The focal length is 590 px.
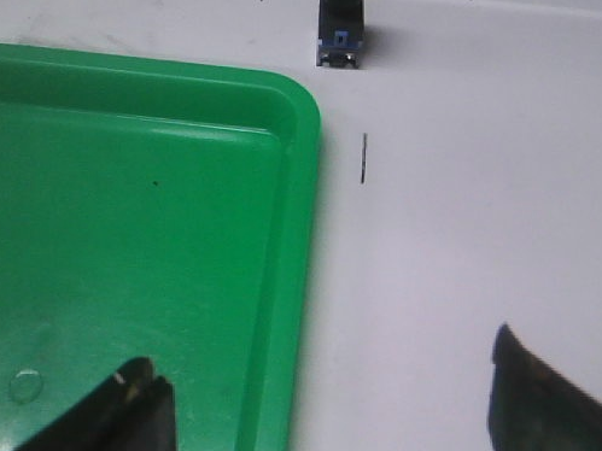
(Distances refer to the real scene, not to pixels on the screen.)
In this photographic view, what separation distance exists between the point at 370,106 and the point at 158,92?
0.443 ft

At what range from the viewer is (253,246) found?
0.337 meters

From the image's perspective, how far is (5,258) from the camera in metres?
0.328

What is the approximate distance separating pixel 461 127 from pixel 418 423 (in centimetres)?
19.3

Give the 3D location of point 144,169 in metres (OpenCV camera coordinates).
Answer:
(-0.094, -0.033, 0.359)

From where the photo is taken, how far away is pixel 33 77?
36.5cm

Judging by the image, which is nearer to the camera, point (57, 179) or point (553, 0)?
point (57, 179)

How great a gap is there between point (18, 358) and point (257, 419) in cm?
12.8

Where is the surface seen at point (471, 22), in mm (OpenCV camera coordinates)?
(124, -147, 433)

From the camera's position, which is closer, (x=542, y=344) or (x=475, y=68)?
(x=542, y=344)

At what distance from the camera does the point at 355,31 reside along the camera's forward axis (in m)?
0.381

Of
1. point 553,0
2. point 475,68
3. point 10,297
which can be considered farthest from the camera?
point 553,0

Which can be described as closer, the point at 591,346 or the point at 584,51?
the point at 591,346

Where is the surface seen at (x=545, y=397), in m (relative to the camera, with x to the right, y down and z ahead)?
(0.037, 0.026, 0.089)

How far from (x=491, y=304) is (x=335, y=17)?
19.9 cm

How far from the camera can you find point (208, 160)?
0.364 m

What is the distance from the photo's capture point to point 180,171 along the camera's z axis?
35.9 centimetres

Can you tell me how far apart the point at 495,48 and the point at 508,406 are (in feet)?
1.209

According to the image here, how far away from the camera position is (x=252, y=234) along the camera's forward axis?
341 millimetres

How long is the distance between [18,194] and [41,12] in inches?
5.93

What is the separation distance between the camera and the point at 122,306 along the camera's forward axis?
0.316m

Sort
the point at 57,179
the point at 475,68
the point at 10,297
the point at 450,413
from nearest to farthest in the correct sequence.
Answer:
the point at 450,413 → the point at 10,297 → the point at 57,179 → the point at 475,68

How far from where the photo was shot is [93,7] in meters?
0.427
